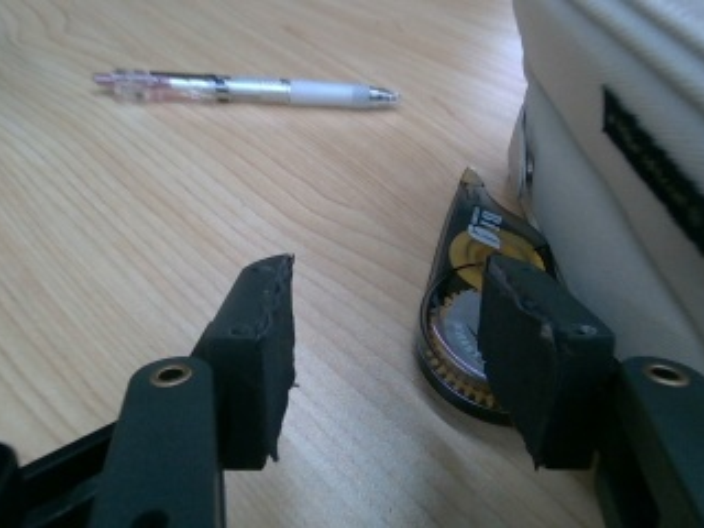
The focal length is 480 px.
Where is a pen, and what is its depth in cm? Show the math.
Pixel: (137, 84)
Endpoints: (95, 82), (398, 100)
Span in the image = sqrt((398 - 95)^2 + (100 - 82)^2) = 304 px
Real span: about 14.7 cm
Depth = focal length * real span / span in the image = 480 * 14.7 / 304 = 23.2 cm
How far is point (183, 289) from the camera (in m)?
0.15
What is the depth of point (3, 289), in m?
0.15
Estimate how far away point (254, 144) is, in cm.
21.2
